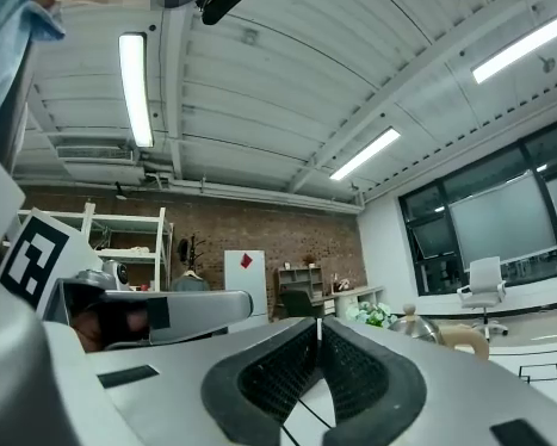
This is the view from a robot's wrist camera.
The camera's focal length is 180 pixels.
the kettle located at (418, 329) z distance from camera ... 0.2 metres
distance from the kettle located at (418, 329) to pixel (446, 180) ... 3.8 metres
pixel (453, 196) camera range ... 2.3 metres
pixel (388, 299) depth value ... 3.1 metres
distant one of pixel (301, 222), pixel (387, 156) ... pixel (301, 222)
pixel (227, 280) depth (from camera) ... 2.2 metres
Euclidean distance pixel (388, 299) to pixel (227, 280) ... 3.1 metres
